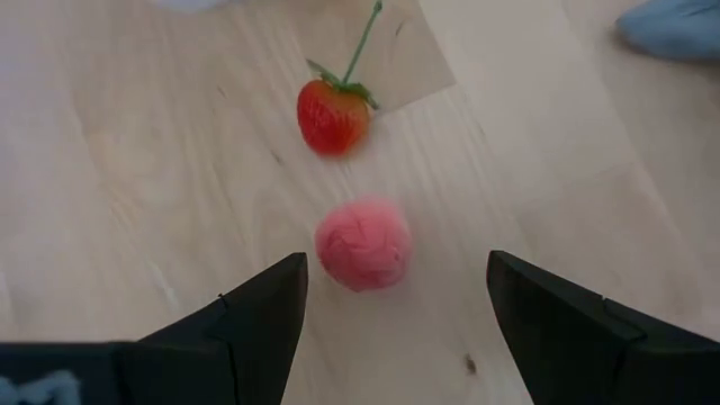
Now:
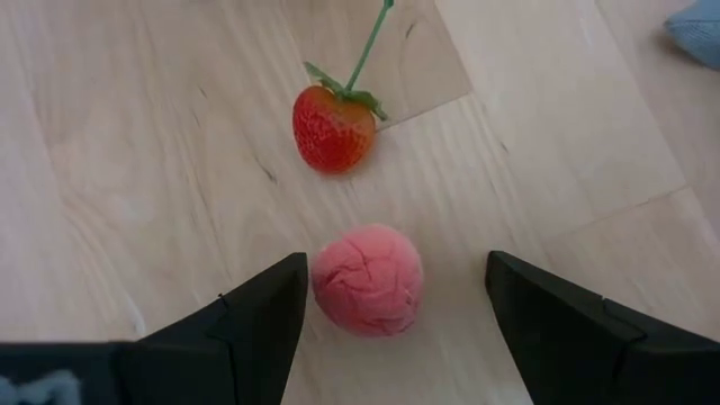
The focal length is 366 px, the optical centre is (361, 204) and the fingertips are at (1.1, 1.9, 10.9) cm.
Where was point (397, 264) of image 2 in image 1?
[386, 225]
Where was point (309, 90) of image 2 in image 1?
[311, 84]
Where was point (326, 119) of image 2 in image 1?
[325, 108]
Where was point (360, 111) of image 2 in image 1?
[355, 101]
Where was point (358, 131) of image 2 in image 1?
[353, 117]
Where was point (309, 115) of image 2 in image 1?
[311, 105]
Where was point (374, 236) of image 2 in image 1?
[366, 203]
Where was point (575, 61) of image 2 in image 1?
[542, 55]
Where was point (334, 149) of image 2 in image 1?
[333, 133]
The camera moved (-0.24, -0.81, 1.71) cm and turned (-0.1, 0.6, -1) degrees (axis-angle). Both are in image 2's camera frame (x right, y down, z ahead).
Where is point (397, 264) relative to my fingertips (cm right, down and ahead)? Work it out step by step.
Same point in image 1: (386, 225)
Lens distortion: small
With the camera's turn undone = (386, 225) rotated by (0.1, -0.6, 1) degrees = (382, 225)
Disparity in y = 225 - 264 = -39 px
Pixels from centre = 225 - 204 = 21 px
Depth = (focal length × move down - pixels from centre × move ahead) / disparity = (366 × (-0.81) - 21 × 1.71) / (-39) = (-296.46 - 35.91) / (-39) = -332.37 / (-39) = 8.5 cm
Right of the camera = (x - centre x) × depth / focal length = (397 - 361) × 8.5 / 366 = 0.8 cm
Down from the camera = (y - centre y) × depth / focal length = (264 - 204) × 8.5 / 366 = 1.4 cm
From the fingertips = (right, down, depth) - fingertips = (0.8, 1.4, 8.5) - (1.1, 1.9, 10.9) = (-0.3, -0.5, -2.4) cm
If I closed now, would that point be between the fingertips? maybe
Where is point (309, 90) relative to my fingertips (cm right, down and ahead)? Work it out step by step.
Same point in image 1: (311, 84)
Lens distortion: small
With the camera's turn undone = (311, 84) rotated by (0.1, -0.6, 1) degrees = (309, 82)
Disparity in y = 82 - 90 = -8 px, too small to triangulate
Estimated depth ≈ 10.2 cm
Right of the camera = (x - centre x) × depth / focal length = (309 - 361) × 10.2 / 366 = -1.4 cm
Down from the camera = (y - centre y) × depth / focal length = (90 - 204) × 10.2 / 366 = -3.2 cm
From the fingertips = (right, down, depth) - fingertips = (-1.4, -3.2, 10.2) - (1.1, 1.9, 10.9) = (-2.5, -5.1, -0.7) cm
If I closed now, would that point be between the fingertips? no
